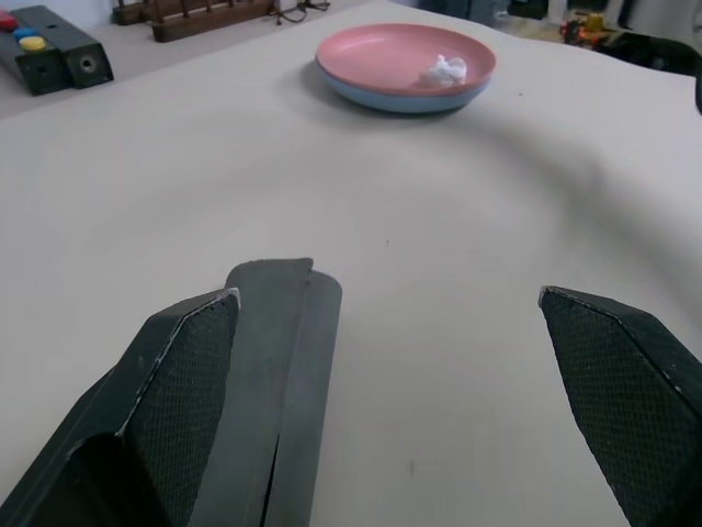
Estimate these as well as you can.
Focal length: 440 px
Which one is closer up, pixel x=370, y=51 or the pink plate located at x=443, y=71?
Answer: pink plate located at x=443, y=71
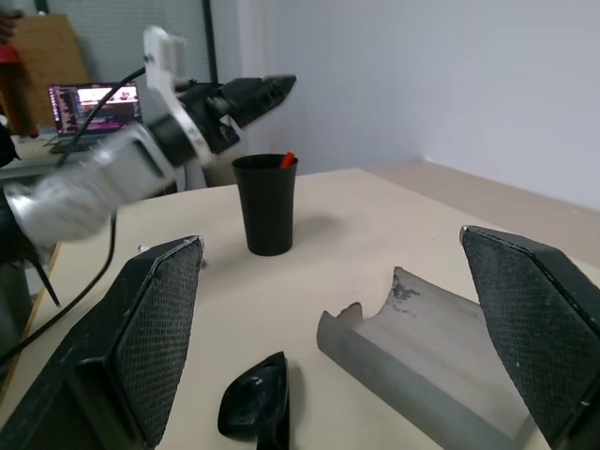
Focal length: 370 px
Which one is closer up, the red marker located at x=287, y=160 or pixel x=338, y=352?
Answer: pixel x=338, y=352
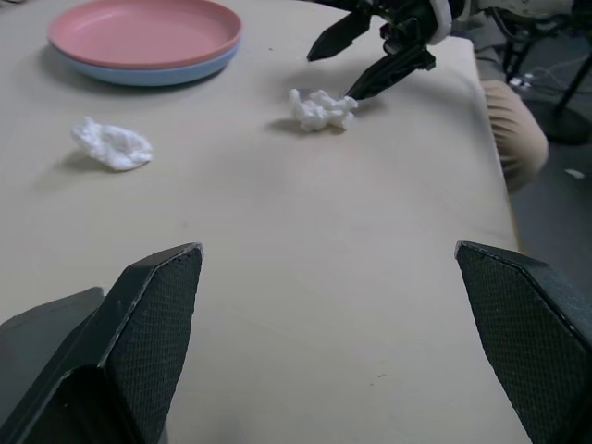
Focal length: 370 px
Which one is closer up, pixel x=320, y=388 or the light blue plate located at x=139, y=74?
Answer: pixel x=320, y=388
